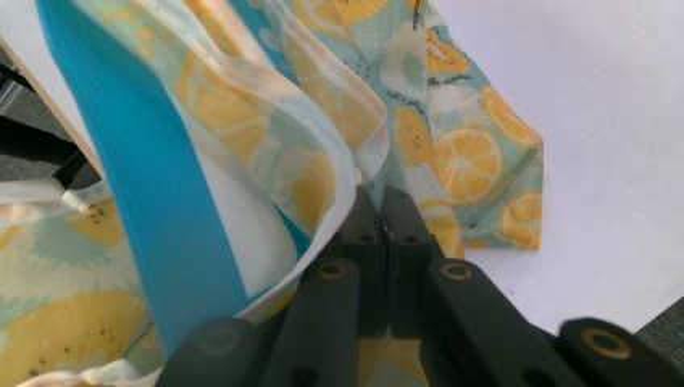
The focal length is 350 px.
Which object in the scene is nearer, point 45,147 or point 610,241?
point 610,241

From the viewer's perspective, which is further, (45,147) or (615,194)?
(45,147)

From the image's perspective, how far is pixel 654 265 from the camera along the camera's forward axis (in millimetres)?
252

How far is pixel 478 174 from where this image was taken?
0.224m

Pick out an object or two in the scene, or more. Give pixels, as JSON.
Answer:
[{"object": "blue packet", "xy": [137, 162]}]

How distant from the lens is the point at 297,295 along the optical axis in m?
0.063

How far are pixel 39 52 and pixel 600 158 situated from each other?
0.544 meters

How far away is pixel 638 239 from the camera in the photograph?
255mm

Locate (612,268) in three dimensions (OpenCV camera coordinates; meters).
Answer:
(0.201, 0.056, 0.258)

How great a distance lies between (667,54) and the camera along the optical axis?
9.93 inches

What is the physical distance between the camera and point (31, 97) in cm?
116.6

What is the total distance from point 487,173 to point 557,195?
0.282 feet

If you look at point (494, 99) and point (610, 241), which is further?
point (610, 241)

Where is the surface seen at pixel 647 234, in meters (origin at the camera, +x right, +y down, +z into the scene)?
(0.223, 0.030, 0.253)

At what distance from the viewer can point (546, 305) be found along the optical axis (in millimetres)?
269

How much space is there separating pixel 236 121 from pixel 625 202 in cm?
28.9

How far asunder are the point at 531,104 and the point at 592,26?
0.071 m

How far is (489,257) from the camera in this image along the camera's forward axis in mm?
279
